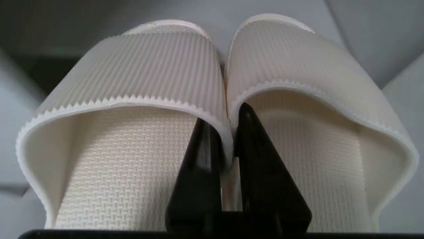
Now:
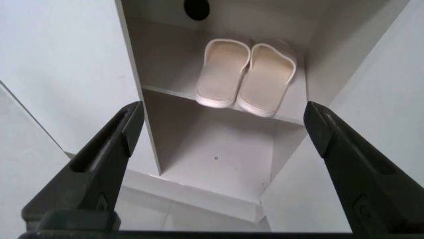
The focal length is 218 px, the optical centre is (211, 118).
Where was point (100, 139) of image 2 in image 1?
on the gripper
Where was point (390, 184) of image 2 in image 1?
on the gripper
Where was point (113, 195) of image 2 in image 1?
on the gripper
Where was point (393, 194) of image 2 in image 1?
on the gripper
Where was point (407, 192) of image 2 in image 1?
on the gripper
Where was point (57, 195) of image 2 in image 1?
on the gripper
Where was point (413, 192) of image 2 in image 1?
on the gripper
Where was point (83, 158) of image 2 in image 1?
on the gripper
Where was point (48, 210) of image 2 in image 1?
on the gripper
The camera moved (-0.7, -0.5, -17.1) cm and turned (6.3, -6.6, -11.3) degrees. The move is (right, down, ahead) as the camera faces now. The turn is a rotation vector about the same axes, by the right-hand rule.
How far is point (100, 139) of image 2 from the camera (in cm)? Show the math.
Match in image 1: it moves with the camera, so can't triangulate
Depth: about 8.8 cm
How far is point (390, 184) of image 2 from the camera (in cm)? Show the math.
Match in image 1: it moves with the camera, so can't triangulate
Depth: about 6.9 cm
